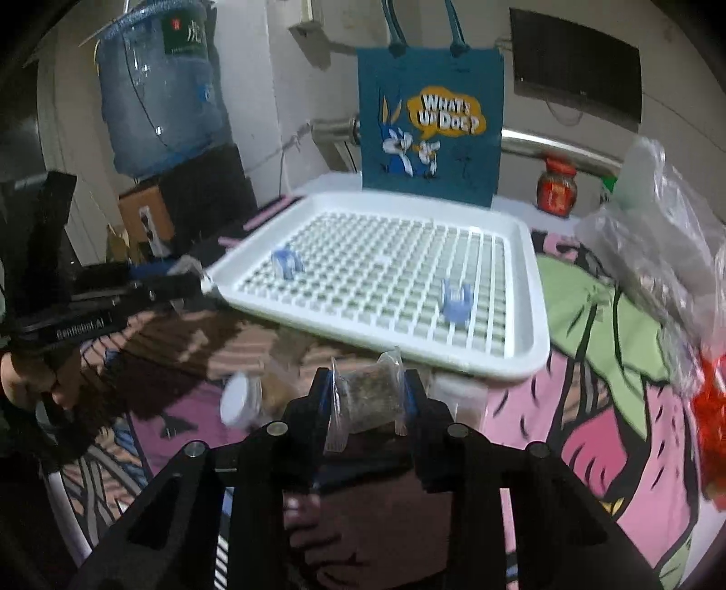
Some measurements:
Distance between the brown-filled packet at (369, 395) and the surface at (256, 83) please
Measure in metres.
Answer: 0.634 metres.
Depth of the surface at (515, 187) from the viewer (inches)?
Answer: 51.4 inches.
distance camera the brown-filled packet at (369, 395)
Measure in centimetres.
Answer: 11.0 centimetres.
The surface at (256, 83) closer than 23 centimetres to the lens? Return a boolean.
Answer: False
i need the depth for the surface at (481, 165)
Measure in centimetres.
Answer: 40.2 centimetres.
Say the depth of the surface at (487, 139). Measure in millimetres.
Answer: 370 millimetres.
